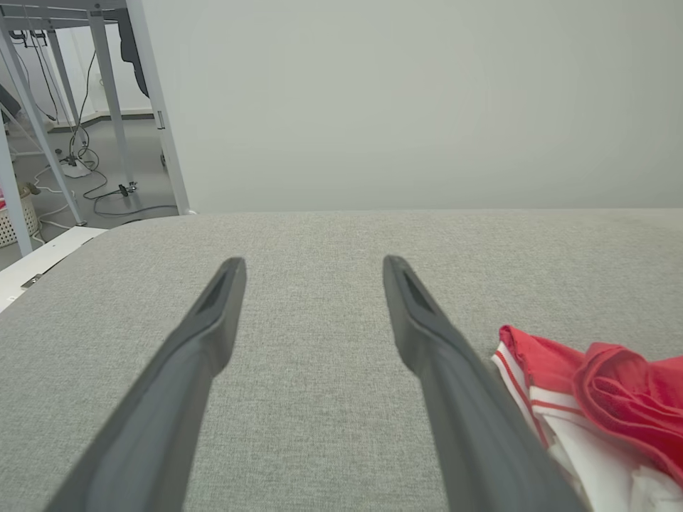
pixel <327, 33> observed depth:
55.4 centimeters
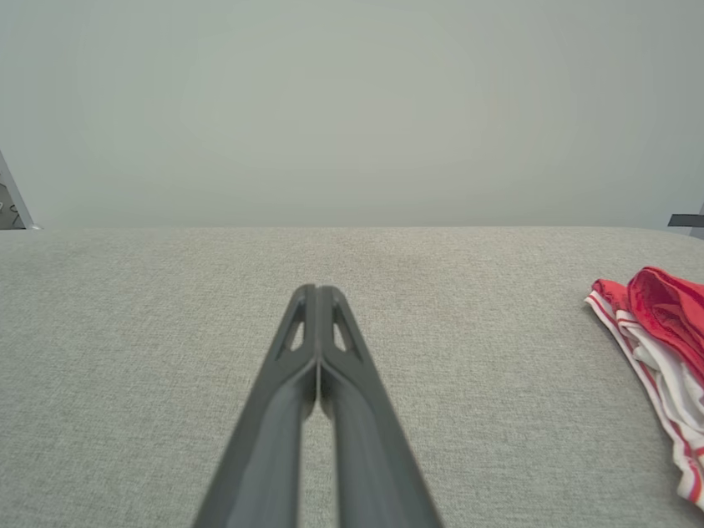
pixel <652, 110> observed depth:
57.5 centimeters
